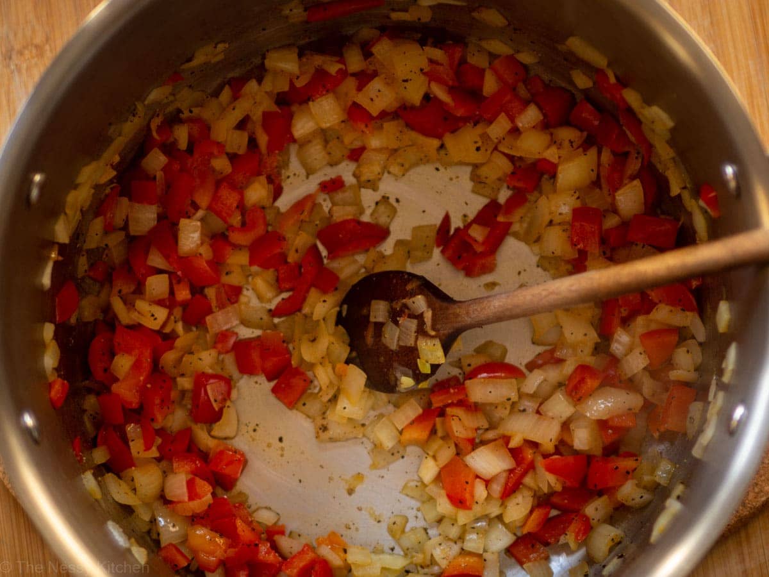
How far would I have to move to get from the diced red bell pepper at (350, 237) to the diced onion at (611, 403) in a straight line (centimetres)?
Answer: 9.9 centimetres or so.
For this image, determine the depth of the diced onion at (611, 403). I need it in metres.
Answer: 0.333 metres.
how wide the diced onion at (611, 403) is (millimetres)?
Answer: Best guess: 9 millimetres.
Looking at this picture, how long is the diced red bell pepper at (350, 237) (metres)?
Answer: Around 0.024 metres, longest side.
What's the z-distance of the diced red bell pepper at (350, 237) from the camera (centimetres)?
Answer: 34.5 centimetres from the camera.
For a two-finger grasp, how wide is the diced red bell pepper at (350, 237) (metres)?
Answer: Roughly 0.012 metres.
